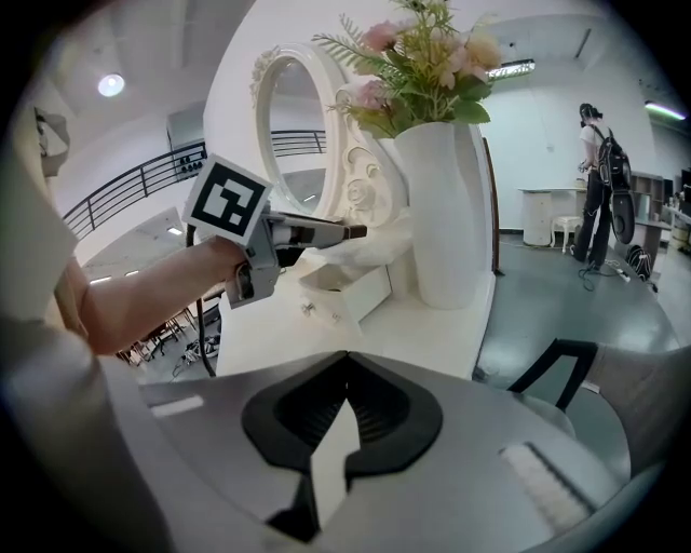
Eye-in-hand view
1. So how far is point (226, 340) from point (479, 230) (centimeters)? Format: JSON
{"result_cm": 55.9}
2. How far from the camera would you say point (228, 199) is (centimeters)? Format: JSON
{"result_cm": 11.6}
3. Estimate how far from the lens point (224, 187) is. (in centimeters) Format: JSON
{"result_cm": 11.0}
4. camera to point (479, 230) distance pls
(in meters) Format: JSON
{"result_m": 0.225}
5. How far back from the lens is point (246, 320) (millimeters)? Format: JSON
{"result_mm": 375}
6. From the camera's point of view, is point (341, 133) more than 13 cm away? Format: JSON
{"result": true}
